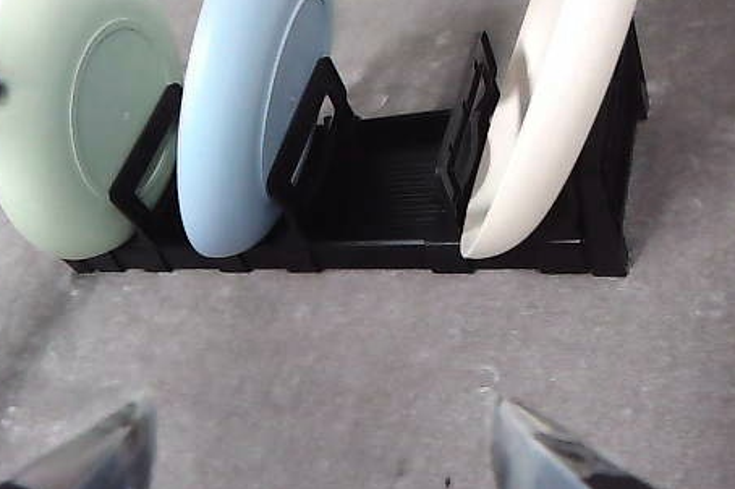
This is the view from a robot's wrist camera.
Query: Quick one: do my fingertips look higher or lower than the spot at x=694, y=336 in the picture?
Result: Lower.
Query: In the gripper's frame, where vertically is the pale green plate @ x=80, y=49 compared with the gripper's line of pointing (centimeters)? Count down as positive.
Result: -4.1
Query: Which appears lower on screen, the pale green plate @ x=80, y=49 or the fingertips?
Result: The fingertips.
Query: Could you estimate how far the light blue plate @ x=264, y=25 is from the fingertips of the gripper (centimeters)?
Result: 24.6
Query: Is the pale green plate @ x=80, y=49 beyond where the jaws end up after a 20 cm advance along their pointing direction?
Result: Yes.
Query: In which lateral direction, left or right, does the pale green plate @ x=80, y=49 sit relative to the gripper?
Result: left
